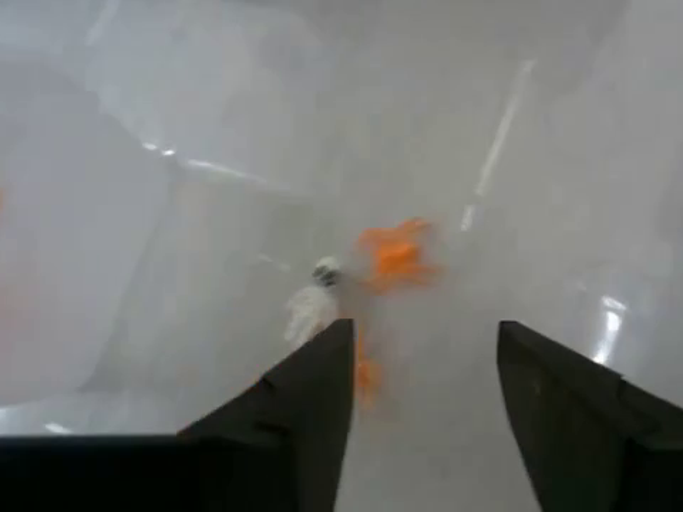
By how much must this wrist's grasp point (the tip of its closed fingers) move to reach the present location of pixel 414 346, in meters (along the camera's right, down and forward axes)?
(0.006, 0.012, 0.054)

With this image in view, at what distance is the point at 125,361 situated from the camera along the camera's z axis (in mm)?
200

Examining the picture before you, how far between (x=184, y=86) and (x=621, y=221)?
198 mm

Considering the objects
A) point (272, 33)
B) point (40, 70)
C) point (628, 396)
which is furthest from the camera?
point (40, 70)

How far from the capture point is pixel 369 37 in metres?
0.198

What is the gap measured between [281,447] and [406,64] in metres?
0.172

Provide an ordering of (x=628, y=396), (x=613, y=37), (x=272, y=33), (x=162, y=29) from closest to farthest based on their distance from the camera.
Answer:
(x=628, y=396), (x=613, y=37), (x=272, y=33), (x=162, y=29)

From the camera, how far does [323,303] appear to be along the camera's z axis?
0.166 m

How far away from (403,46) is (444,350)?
0.126 meters

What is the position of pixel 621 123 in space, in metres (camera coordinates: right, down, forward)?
(0.100, -0.048, 0.155)

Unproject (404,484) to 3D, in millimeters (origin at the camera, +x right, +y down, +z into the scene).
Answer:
(21, 77, 152)

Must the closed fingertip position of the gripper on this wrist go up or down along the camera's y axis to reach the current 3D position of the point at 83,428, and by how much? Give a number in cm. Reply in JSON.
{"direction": "down", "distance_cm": 5.2}

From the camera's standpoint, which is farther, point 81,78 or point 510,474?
point 81,78

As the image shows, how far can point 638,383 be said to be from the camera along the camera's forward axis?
0.445ft

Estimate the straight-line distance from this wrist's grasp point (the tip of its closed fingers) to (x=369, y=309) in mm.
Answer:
63

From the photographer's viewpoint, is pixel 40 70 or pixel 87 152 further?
pixel 40 70

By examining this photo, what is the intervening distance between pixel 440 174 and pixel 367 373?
7.9cm

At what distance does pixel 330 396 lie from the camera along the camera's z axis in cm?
7.7

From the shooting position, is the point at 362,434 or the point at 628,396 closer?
the point at 628,396

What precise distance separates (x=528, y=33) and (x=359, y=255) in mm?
110

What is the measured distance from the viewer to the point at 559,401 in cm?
7.2

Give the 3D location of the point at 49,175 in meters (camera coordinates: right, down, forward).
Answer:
(-0.143, -0.039, 0.240)

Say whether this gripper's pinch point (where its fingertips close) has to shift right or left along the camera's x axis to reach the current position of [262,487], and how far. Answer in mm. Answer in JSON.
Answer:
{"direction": "left", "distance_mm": 29}

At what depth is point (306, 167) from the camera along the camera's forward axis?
0.634ft

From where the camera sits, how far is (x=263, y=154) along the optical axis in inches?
7.94

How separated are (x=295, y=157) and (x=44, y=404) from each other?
151 millimetres

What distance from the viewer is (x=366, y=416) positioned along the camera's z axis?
6.37 inches
